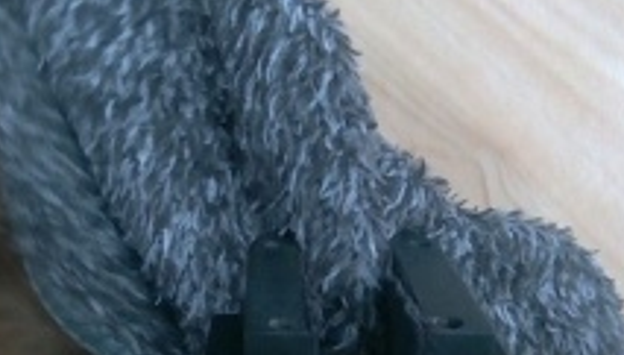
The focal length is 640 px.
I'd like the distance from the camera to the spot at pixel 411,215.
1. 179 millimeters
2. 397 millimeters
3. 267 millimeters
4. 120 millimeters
4
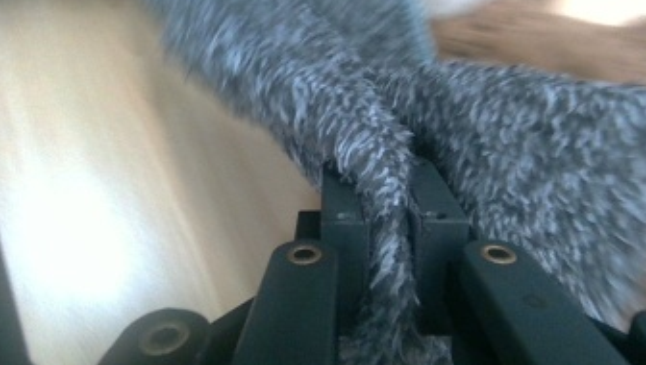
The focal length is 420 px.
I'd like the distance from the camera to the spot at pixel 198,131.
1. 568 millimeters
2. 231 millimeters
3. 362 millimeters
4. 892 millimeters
2
